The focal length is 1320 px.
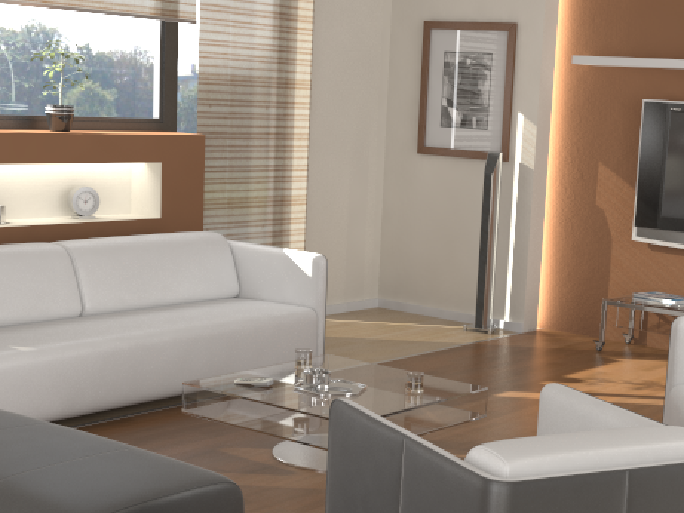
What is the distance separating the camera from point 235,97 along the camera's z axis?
805cm

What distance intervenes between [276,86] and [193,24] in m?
0.62

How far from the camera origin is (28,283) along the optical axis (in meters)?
6.23

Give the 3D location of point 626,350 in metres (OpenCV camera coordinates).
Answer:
(1.78, 0.59, 8.09)

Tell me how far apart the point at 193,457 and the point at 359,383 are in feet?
2.45

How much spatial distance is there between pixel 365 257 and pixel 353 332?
3.32ft

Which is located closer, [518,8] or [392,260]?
[518,8]

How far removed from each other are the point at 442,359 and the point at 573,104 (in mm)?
2053

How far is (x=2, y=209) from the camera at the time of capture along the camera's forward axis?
6938 mm

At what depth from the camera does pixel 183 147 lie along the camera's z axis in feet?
25.2

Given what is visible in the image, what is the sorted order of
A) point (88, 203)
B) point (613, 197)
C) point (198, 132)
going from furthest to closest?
point (613, 197) → point (198, 132) → point (88, 203)

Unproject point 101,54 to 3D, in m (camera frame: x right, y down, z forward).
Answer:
(-1.33, -1.13, 7.60)

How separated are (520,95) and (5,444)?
16.6 feet

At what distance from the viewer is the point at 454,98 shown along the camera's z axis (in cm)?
880

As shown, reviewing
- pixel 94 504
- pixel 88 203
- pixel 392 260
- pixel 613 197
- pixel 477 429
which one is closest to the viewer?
pixel 94 504

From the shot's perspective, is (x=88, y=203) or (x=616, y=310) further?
(x=616, y=310)

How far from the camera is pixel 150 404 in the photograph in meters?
6.29

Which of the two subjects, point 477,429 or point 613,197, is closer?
point 477,429

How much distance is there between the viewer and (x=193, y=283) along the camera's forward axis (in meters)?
6.98

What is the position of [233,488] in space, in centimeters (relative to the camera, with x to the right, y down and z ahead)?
(-33, 71, 405)

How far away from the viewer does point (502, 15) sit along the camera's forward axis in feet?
28.0

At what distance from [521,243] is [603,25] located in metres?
1.48

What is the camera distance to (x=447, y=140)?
29.1ft
